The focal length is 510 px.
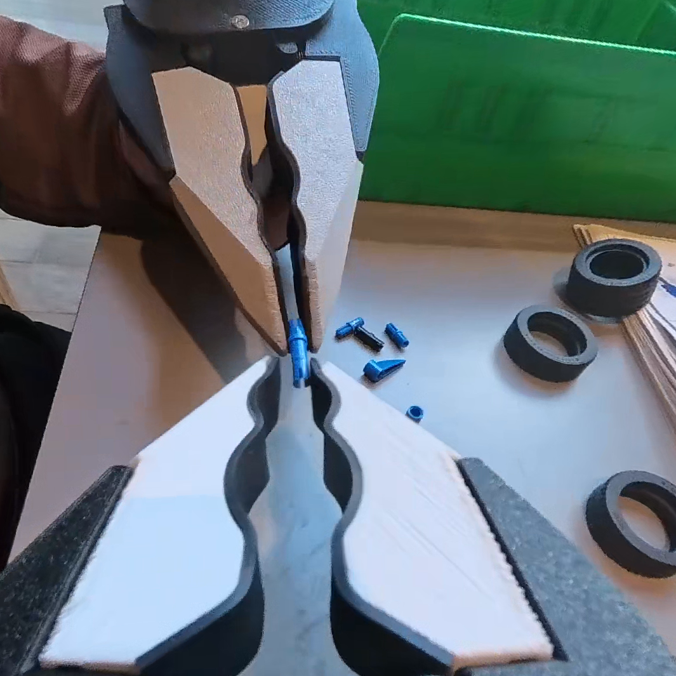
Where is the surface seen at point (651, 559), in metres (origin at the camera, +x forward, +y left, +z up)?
(0.192, -0.117, -0.086)

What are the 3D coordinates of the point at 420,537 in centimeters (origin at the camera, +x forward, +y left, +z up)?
(7.8, -1.3, -3.2)

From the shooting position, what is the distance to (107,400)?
0.687 ft

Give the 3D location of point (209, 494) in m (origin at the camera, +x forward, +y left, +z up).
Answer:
(0.084, 0.023, -0.028)

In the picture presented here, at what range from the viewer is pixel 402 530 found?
79 millimetres

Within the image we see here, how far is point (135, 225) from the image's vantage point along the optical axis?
284mm

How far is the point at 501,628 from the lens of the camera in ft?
0.209

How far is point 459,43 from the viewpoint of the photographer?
0.923 feet

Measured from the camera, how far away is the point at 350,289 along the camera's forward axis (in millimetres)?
289

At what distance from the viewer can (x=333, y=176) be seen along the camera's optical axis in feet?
0.563

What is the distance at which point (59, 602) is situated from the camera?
0.203 feet

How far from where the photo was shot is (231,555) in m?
0.072
